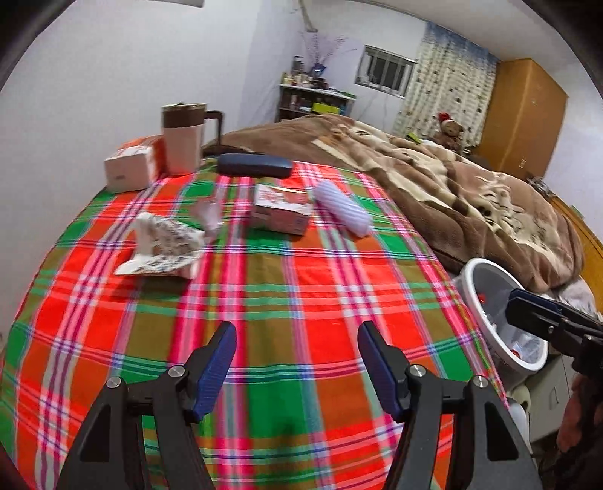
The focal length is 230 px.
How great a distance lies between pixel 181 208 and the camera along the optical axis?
29.2cm

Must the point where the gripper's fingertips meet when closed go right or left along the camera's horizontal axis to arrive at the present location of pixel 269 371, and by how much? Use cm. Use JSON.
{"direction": "left", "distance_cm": 2.3}

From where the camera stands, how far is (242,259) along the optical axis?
246mm

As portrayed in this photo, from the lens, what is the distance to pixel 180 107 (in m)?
0.29

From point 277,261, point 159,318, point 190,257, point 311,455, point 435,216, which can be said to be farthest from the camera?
point 435,216

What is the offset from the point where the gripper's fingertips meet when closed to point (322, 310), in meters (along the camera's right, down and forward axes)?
(0.023, 0.009, 0.089)

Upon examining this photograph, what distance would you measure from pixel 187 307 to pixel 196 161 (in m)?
0.31

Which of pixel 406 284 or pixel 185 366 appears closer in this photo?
pixel 185 366

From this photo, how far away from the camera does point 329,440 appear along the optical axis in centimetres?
13.2

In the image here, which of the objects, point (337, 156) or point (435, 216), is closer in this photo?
point (435, 216)

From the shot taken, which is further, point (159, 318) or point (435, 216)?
point (435, 216)

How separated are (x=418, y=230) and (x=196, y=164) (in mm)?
523

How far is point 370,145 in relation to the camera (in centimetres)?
99.5

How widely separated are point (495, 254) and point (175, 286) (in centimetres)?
77.6

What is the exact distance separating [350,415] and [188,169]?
17.48 inches

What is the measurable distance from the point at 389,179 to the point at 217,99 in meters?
1.27

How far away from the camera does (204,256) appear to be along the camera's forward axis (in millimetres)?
238

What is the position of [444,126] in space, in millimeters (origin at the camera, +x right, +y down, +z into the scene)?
(1535, -1467, 1771)

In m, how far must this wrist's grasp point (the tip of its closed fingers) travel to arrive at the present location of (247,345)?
0.07

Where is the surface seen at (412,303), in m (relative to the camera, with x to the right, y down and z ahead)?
(0.132, 0.045, 0.245)

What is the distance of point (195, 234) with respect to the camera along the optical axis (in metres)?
0.20

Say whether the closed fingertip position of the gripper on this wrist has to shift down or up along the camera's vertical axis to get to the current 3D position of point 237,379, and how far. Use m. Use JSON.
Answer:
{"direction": "down", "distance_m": 0.052}

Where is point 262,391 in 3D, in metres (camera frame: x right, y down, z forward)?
(-0.027, 0.094, 0.153)

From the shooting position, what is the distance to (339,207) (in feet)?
1.05

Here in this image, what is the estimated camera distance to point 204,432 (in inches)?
4.72

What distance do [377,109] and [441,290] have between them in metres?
2.53

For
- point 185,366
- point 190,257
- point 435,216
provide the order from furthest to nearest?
point 435,216 > point 190,257 > point 185,366
